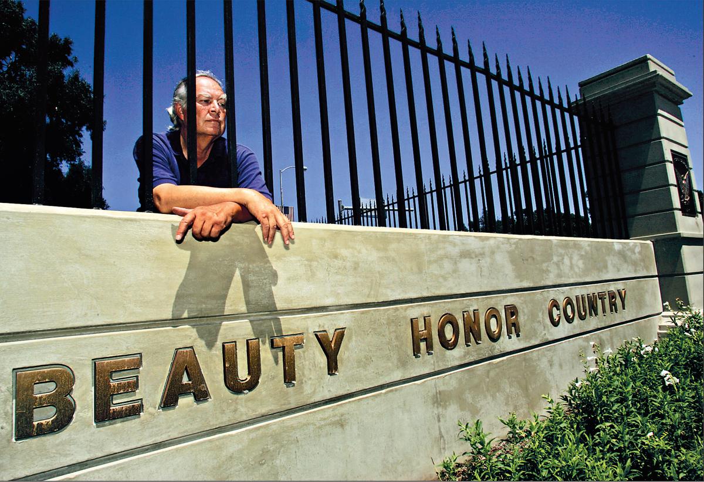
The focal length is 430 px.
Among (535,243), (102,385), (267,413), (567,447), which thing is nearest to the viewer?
(102,385)

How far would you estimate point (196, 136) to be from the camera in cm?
282

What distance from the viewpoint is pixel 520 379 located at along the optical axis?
408 centimetres

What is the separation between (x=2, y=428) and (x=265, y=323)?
47.8 inches

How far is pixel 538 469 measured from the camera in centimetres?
269

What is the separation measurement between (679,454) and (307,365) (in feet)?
8.10

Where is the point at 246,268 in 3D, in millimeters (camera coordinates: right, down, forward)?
(-608, 161, 2459)

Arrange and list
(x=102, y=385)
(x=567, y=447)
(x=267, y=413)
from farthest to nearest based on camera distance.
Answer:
(x=567, y=447) → (x=267, y=413) → (x=102, y=385)

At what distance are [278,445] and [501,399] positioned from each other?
2278mm

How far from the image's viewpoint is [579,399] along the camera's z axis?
3.76 m

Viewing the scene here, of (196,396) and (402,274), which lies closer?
(196,396)

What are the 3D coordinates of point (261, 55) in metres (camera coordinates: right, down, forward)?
(-0.63, -1.28, 2.95)

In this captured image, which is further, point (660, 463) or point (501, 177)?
point (501, 177)

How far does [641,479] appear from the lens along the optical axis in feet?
9.21

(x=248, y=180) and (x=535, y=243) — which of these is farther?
(x=535, y=243)

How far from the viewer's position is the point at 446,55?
4.55 meters

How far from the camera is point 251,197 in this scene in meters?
2.57

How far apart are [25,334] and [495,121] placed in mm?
4716

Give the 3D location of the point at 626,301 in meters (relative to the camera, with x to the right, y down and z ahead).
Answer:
(3.93, 0.86, 6.09)

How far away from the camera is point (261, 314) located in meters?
2.48

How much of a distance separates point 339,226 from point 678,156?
7.44 m

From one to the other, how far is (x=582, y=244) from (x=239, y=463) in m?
4.90

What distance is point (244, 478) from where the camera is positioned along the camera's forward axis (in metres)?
2.25
